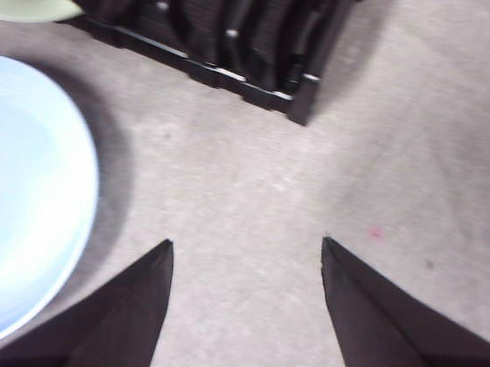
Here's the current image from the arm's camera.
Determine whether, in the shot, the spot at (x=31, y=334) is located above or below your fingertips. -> In the shot, the spot at (x=31, y=334) is below the fingertips.
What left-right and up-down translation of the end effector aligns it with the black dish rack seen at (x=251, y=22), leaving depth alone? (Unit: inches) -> It needs 0.1 in to the right and 2.5 in up.
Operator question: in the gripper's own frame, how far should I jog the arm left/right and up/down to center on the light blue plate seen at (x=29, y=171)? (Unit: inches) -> The sideways and vertical offset from the gripper's axis to the light blue plate seen at (x=29, y=171) is 6.1 in to the left and 1.5 in down.
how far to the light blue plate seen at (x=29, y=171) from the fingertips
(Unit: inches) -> My estimate: 8.8 in.
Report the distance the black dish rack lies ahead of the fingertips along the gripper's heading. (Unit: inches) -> About 5.3 in.
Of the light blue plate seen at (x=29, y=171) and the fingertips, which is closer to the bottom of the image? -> The fingertips are closer to the bottom edge than the light blue plate seen at (x=29, y=171).
